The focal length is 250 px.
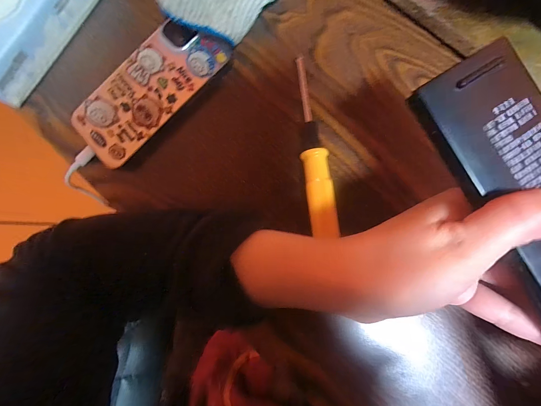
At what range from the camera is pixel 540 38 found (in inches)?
7.04

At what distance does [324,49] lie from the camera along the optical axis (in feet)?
0.675

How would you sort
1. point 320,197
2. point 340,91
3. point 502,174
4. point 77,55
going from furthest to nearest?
point 77,55 → point 340,91 → point 320,197 → point 502,174

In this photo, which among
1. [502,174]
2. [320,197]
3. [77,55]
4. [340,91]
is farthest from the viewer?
[77,55]

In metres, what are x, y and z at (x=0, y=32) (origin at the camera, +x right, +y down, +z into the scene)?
(-0.210, -0.133, 0.191)

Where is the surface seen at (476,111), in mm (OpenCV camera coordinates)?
(85, -38, 101)

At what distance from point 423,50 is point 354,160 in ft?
0.335

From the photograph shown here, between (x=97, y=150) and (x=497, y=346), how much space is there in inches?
13.07

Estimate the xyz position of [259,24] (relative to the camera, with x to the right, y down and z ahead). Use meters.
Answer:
(-0.009, -0.156, 0.214)

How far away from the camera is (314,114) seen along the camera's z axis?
20.0 cm

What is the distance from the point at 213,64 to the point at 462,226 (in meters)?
0.205

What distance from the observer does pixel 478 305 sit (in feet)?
0.431

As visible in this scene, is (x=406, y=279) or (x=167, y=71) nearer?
(x=406, y=279)

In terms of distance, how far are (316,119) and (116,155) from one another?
168mm

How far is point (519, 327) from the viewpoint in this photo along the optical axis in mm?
122

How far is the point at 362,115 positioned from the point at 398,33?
7.4 centimetres

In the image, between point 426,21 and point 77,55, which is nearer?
point 426,21

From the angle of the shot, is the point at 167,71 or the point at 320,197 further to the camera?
the point at 167,71

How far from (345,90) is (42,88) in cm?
27.5

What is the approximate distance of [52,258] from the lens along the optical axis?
16.1cm

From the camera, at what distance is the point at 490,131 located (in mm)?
100

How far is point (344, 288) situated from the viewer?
0.379 feet

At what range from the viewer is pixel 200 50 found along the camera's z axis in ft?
0.680
